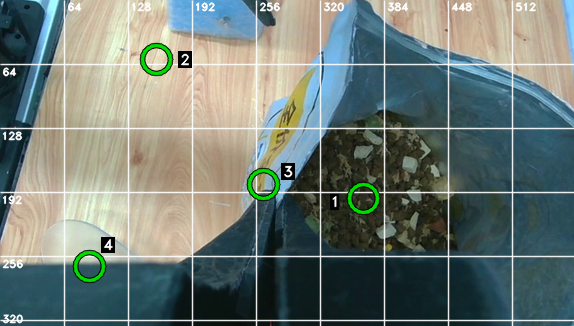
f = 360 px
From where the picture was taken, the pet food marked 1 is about 10.8 in away.
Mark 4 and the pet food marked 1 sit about 9.9 in from each other.
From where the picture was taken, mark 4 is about 1.4 in away.
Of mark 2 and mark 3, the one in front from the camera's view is mark 3.
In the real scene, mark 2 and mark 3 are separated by 13.5 in, point to point.
